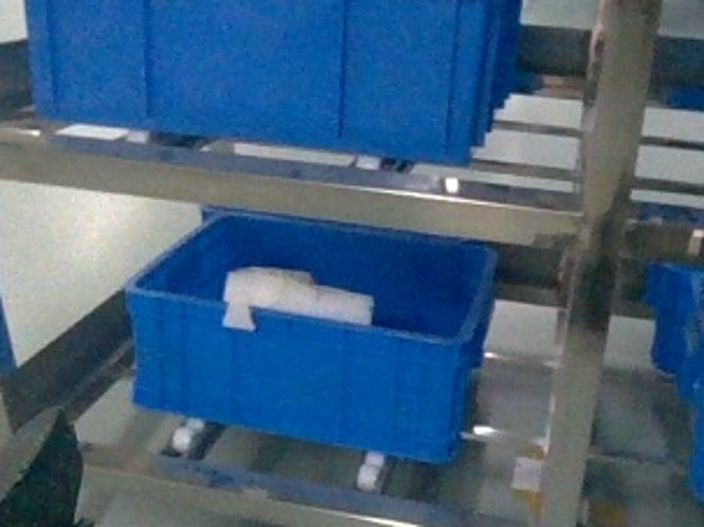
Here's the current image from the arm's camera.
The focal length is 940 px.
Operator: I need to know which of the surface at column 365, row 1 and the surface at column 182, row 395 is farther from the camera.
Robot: surface at column 182, row 395
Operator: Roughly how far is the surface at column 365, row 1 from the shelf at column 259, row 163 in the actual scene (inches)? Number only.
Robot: 7.1
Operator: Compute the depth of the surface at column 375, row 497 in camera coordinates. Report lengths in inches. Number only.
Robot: 42.6
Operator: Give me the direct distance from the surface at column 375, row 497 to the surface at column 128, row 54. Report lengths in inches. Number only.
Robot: 22.0
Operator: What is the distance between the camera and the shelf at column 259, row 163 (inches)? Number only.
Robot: 34.8
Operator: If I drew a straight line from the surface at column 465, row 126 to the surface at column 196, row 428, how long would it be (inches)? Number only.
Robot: 22.3
